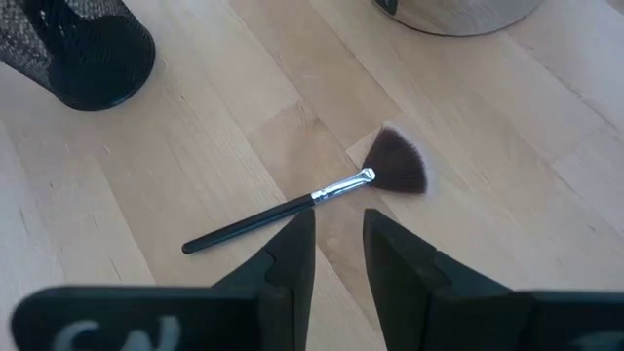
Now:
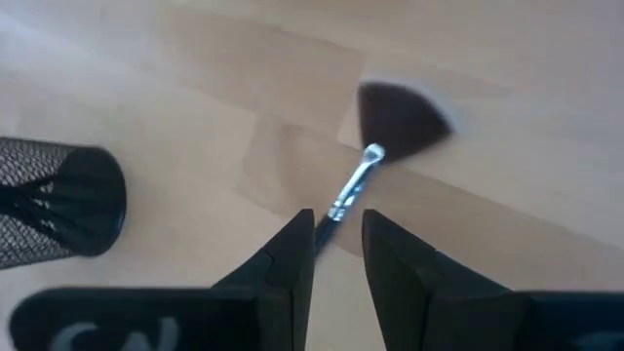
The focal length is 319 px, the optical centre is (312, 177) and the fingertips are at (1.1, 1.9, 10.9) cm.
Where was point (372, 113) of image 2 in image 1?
[381, 149]
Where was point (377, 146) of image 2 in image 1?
[372, 172]
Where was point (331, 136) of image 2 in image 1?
[343, 146]
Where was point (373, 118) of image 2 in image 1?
[380, 152]
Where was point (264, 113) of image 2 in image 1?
[306, 100]
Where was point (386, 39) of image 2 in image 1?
[417, 110]
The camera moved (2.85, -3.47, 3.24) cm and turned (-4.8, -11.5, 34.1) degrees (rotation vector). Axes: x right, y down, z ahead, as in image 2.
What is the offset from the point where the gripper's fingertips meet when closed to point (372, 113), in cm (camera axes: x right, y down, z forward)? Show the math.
In image 1: (381, 149)
Lens distortion: small
With the camera's turn undone = (381, 149) rotated by (4.8, 11.5, -34.1) degrees = (411, 65)
Disparity in y = 65 − 113 = -48 px
Pixels from centre = 65 − 177 = -112 px
Depth = (focal length × move down − pixels from centre × move ahead) / disparity = (319 × (-3.47) − (-112) × 3.24) / (-48) = (-1106.93 − (-362.88)) / (-48) = -744.05 / (-48) = 15.5 cm
Right of the camera = (x − centre x) × depth / focal length = (372 − 312) × 15.5 / 319 = 2.9 cm
Down from the camera = (y − centre y) × depth / focal length = (113 − 177) × 15.5 / 319 = -3.1 cm
From the fingertips = (right, down, depth) − fingertips = (2.9, -3.1, 15.5) − (1.1, 1.9, 10.9) = (1.8, -5.0, 4.6) cm
Would closing now pinch that exact spot? no
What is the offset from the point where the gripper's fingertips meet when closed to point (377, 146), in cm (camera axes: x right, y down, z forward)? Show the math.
In image 1: (372, 172)
Lens distortion: small
With the camera's turn undone = (372, 172) rotated by (4.8, 11.5, -34.1) degrees = (416, 91)
Disparity in y = 91 − 146 = -55 px
Pixels from centre = 91 − 177 = -86 px
Depth = (focal length × move down − pixels from centre × move ahead) / disparity = (319 × (-3.47) − (-86) × 3.24) / (-55) = (-1106.93 − (-278.64)) / (-55) = -828.29 / (-55) = 15.1 cm
Right of the camera = (x − centre x) × depth / focal length = (377 − 312) × 15.1 / 319 = 3.1 cm
Down from the camera = (y − centre y) × depth / focal length = (146 − 177) × 15.1 / 319 = -1.5 cm
From the fingertips = (right, down, depth) − fingertips = (3.1, -1.5, 15.1) − (1.1, 1.9, 10.9) = (2.0, -3.4, 4.2) cm
Would closing now pinch that exact spot? no
